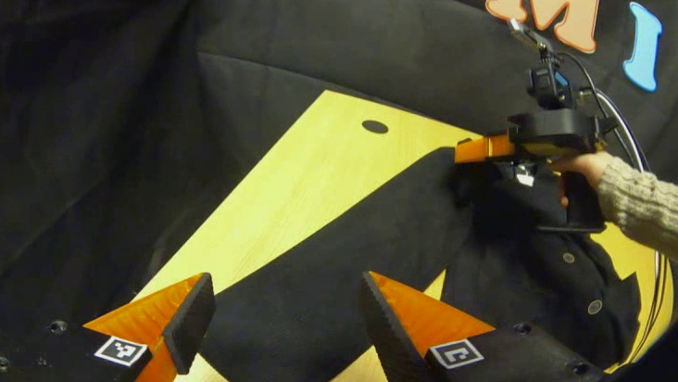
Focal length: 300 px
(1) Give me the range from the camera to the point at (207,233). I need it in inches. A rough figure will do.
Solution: Roughly 10 in.
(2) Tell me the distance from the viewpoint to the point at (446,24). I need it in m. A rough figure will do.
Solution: Roughly 0.56 m.
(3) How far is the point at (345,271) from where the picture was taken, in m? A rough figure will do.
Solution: Roughly 0.26 m.
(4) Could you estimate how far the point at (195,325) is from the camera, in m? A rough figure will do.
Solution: Roughly 0.10 m.
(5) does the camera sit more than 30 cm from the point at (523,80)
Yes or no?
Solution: Yes.
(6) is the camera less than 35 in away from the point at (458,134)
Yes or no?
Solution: Yes.
